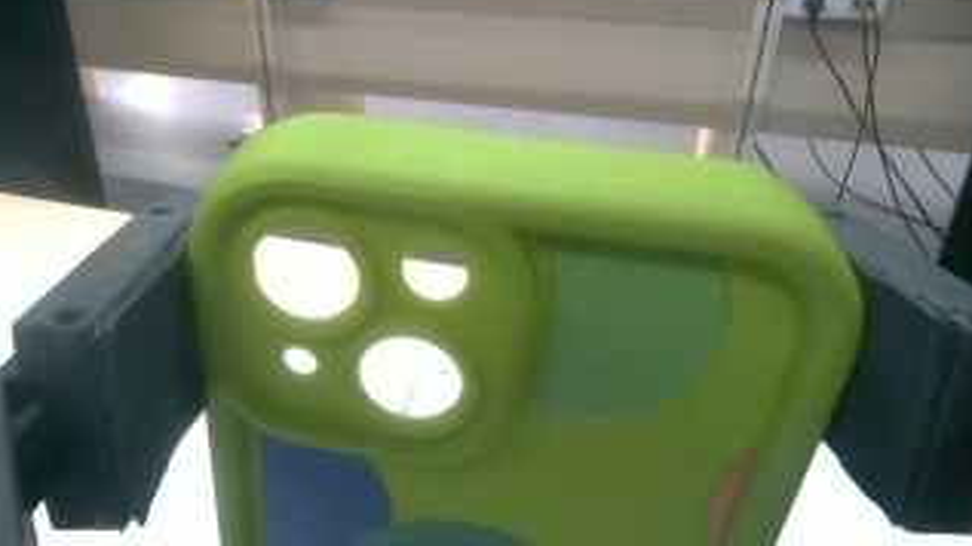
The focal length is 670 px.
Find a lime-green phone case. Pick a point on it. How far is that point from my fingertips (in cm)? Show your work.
Where the fingertips would meet: pixel (479, 218), depth ≈ 11.2 cm
Lime-green phone case: pixel (528, 326), depth ≈ 7.6 cm
Forward = object depth - fingertip depth = 7.6 - 11.2 = -3.6 cm
Right of the fingertips ≈ 0.3 cm
Down from the fingertips ≈ 1.0 cm
Straight-line distance = √(forward² + right² + down²) = √((-3.6)² + 0.3² + 1.0²) = 3.7 cm
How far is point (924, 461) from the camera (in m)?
0.069
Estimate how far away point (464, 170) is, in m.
0.075
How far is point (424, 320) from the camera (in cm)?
7.9
